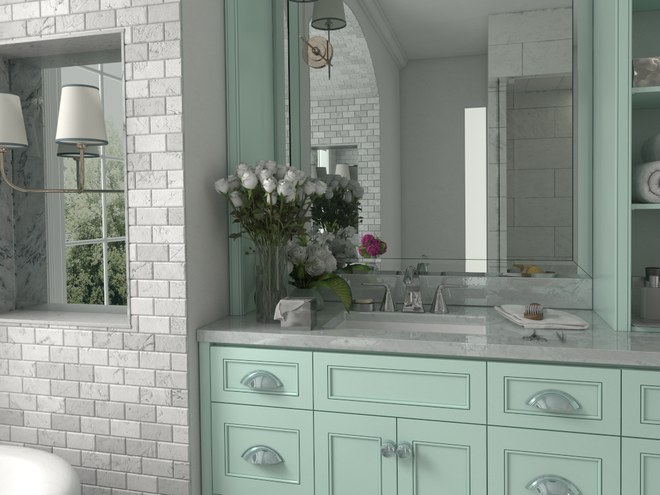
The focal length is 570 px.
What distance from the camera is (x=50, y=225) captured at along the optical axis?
2.44m

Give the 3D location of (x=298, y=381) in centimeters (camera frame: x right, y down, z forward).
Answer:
(-11, 57, 206)

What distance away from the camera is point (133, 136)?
6.93 ft

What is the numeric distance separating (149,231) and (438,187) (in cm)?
128

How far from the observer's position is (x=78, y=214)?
2400 mm

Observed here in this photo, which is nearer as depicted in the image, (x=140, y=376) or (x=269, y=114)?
(x=140, y=376)

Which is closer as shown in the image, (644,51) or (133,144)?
(133,144)

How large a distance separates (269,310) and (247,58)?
110cm

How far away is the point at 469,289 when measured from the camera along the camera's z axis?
8.46 feet

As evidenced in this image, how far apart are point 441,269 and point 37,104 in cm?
190

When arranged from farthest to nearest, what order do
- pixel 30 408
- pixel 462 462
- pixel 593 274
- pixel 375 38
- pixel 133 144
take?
pixel 375 38
pixel 593 274
pixel 30 408
pixel 133 144
pixel 462 462

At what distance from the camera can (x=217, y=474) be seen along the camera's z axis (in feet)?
7.06

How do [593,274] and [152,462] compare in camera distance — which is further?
[593,274]

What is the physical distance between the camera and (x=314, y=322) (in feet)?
7.12

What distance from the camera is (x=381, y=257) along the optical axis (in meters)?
2.69

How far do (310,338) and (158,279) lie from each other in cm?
61

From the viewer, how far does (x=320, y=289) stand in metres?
2.76

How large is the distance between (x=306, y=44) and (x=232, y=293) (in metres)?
1.24

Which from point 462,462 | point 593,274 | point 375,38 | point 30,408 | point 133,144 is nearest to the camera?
point 462,462

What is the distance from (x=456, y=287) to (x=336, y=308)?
1.77ft

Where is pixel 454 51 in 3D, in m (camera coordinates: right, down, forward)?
(0.56, -0.77, 2.57)

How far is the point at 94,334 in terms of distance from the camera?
86.0 inches

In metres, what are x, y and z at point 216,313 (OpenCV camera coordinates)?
(-0.46, 0.36, 2.31)
